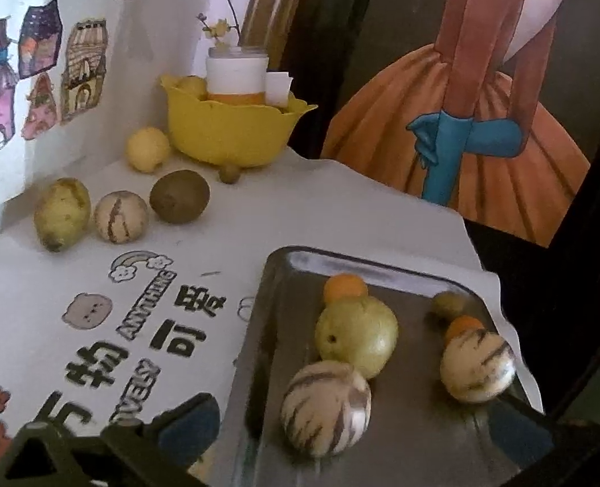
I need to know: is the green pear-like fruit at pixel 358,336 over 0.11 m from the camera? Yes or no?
yes
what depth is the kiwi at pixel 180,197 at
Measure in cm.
38.3 cm
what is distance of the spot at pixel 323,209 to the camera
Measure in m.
0.516 m
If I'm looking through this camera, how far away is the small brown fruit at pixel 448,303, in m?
0.347 m
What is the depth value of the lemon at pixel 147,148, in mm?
474 mm
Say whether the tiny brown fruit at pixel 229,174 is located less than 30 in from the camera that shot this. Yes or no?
yes
